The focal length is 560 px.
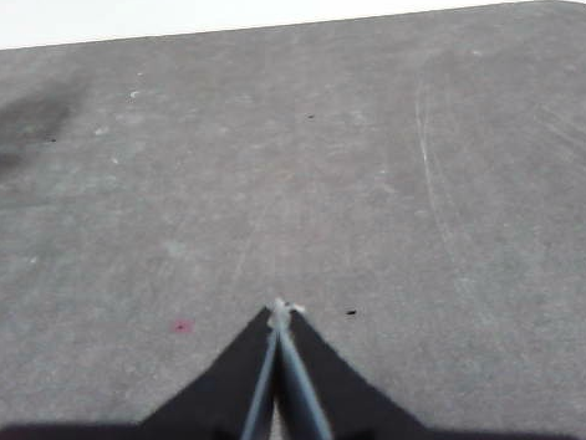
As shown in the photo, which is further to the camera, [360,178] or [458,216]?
[360,178]

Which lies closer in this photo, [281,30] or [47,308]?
[47,308]

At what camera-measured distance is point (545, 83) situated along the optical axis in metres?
0.517

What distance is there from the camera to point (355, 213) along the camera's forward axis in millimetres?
368

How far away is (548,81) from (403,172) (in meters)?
0.212

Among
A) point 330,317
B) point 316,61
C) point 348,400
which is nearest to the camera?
point 348,400

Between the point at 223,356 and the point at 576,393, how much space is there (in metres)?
0.205

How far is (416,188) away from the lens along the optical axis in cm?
38.8

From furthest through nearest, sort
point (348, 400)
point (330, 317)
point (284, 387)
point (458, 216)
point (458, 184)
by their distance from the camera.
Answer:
1. point (458, 184)
2. point (458, 216)
3. point (330, 317)
4. point (284, 387)
5. point (348, 400)

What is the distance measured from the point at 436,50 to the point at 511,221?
322mm

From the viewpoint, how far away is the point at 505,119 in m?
0.462

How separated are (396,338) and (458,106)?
0.925ft

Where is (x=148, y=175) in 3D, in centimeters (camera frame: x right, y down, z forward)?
(-11.0, -3.4, 42.6)

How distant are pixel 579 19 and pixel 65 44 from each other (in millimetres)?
631

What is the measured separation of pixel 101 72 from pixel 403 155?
14.76 inches

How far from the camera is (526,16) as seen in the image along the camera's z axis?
2.257 ft

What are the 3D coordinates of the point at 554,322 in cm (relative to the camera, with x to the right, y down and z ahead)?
(12.8, 5.0, 28.0)

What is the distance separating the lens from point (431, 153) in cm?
42.6

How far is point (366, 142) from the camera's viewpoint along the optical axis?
1.470ft

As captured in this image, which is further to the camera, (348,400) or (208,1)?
(208,1)

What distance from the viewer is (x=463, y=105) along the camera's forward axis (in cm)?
49.1

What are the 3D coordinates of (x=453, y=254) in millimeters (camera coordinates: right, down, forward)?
(93, 20, 328)

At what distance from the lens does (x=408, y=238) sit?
34.3 centimetres
